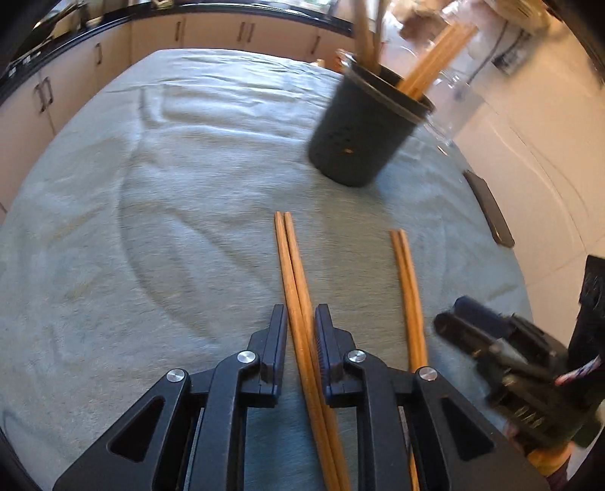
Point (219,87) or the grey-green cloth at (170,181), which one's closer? the grey-green cloth at (170,181)
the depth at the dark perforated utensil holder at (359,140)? approximately 15.8 centimeters
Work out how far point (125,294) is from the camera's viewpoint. approximately 10.3 centimeters
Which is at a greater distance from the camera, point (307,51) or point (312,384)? point (307,51)
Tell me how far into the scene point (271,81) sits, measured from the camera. approximately 27.3 centimeters
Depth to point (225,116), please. approximately 20.0 centimeters
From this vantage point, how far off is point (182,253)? approximately 12.7 centimeters
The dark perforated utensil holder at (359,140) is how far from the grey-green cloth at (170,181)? approximately 14.4 centimeters
